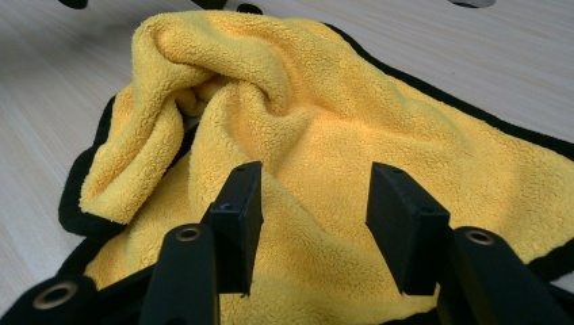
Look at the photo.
### How far does the camera sit from the spot at pixel <544, 161> (inches)? Reply in plain English.
About 7.0 inches from the camera.

### Is the bunched cloth located at <284, 87> more in the foreground than the spot at pixel <156, 222>?
Nope.

### How much distance separates the camera from the spot at pixel <274, 175> (inches)? Reply in plain English.
6.9 inches from the camera.

